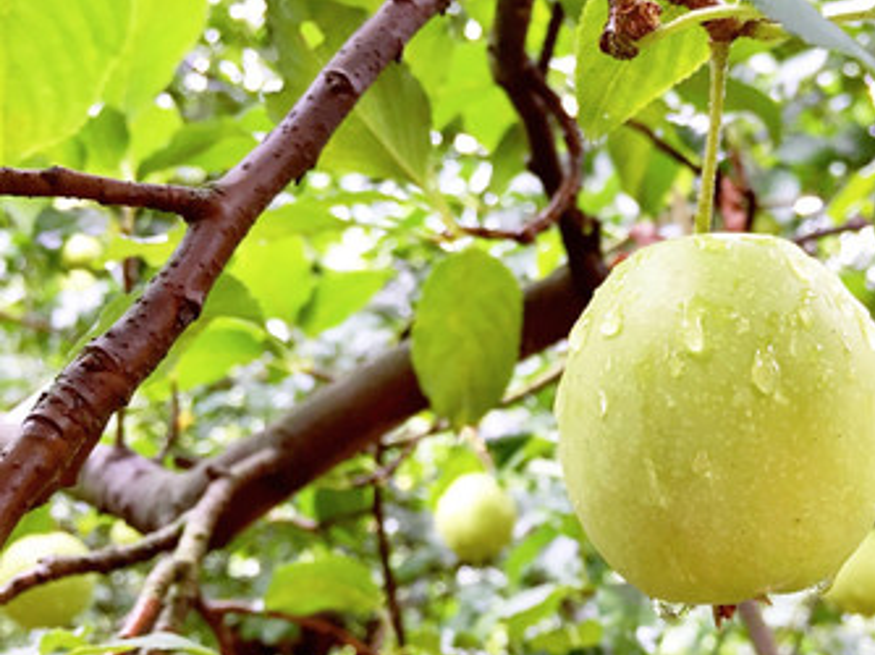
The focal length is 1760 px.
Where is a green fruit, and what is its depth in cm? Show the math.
Pixel: (726, 420)
Opposite edges: (719, 237), (732, 603)
Size in pixels = √((732 - 719)² + (603 - 237)²) = 366 px
Actual size ≈ 6.5 cm
Distance = focal length · actual size / size in pixels = 1760 · 6.5 / 366 = 31.3 cm
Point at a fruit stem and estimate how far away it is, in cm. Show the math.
Pixel: (713, 137)
Opposite edges: (703, 231), (721, 43)
Size in pixels = √((721 - 703)² + (231 - 43)²) = 189 px
Actual size ≈ 3.5 cm
Distance = focal length · actual size / size in pixels = 1760 · 3.5 / 189 = 32.6 cm
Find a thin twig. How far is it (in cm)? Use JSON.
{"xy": [396, 617], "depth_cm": 65.6}
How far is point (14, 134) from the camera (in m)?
0.41
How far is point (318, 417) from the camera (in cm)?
58.0
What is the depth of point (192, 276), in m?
0.27
